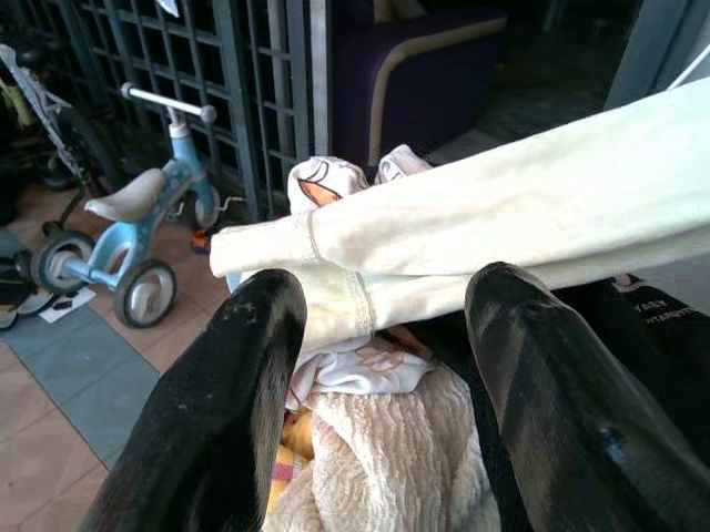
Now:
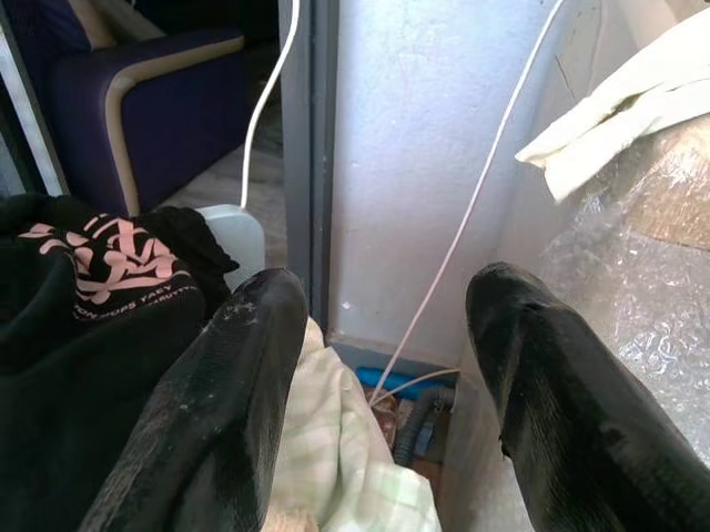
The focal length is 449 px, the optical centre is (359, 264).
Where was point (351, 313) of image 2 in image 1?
hidden
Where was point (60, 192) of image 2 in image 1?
[326, 150]
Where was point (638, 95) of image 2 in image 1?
out of view
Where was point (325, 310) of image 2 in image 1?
hidden
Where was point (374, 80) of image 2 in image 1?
out of view
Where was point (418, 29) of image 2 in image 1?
out of view
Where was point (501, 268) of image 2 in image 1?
on the gripper
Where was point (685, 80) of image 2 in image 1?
out of view
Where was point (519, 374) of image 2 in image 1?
on the gripper
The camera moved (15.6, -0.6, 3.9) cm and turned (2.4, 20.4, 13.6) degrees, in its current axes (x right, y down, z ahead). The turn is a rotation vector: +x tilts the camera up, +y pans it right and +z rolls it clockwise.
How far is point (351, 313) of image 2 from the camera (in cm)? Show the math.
Same point in image 1: hidden, so can't triangulate
Depth ≈ 96.3 cm
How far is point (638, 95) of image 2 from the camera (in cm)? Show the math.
Same point in image 1: out of view, so can't triangulate
Depth ≈ 22.0 cm
